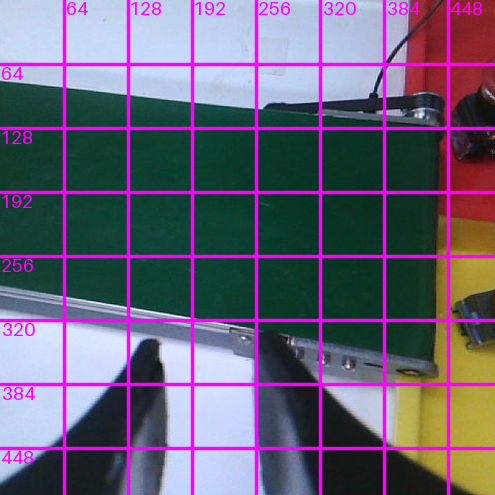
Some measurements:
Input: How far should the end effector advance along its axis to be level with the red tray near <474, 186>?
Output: Still 275 mm.
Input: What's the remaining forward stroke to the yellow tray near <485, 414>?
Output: 166 mm more.
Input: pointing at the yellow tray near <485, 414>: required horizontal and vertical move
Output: The move is 172 mm right and 147 mm down.
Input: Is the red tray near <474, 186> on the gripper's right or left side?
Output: The answer is right.
